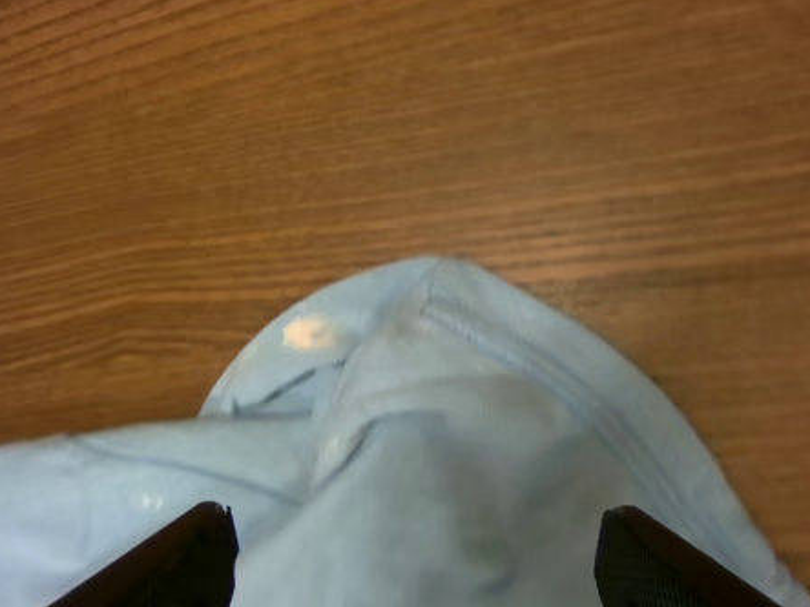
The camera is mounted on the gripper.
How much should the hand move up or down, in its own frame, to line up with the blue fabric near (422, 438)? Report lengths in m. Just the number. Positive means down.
+0.038
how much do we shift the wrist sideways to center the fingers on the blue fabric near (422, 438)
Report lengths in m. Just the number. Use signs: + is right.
+0.002
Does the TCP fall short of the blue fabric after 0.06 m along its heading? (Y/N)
Y
